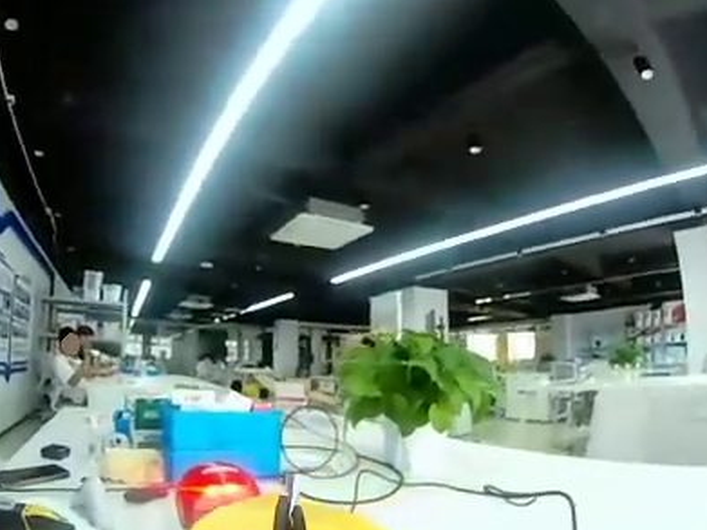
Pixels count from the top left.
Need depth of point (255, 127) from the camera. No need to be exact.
About 2.9 metres

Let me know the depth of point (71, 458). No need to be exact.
About 0.6 metres

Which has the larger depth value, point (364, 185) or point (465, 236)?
Point (465, 236)

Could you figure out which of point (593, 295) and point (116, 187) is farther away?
Point (593, 295)

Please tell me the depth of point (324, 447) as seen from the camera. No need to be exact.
About 1.0 metres

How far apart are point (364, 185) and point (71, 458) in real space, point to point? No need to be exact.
About 3.4 metres

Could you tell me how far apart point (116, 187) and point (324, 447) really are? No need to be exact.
About 3.8 metres

